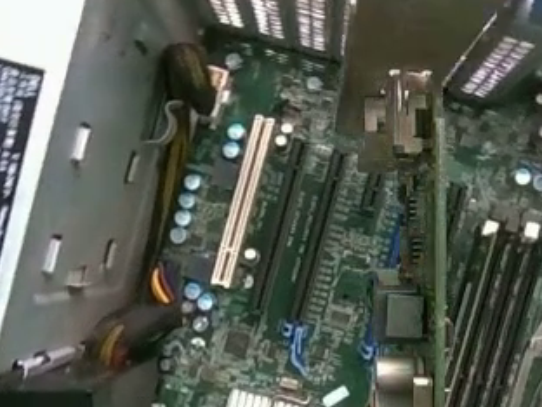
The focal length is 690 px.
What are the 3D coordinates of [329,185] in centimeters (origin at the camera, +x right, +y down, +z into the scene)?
(2.9, -0.8, 34.0)

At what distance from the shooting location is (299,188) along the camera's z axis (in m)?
0.35

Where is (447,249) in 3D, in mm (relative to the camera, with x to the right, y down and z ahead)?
(89, 23, 337)

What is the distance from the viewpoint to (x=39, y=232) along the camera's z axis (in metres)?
0.22

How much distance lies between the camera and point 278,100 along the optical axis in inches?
13.95

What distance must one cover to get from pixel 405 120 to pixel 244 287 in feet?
0.76

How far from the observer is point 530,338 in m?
0.33

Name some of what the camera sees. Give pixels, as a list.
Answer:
- gpu (435, 320)

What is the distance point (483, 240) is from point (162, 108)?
16.1 cm

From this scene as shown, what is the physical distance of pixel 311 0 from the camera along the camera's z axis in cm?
28.2

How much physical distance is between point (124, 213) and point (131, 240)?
2.4cm

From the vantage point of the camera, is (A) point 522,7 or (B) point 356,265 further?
(B) point 356,265

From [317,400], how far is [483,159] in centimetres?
14.9

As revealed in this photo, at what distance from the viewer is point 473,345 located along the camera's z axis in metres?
0.33

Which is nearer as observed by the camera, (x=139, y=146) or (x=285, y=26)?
(x=139, y=146)

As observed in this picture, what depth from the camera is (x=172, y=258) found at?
0.35 m

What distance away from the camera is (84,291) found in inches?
10.83

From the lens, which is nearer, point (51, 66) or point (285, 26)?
point (51, 66)
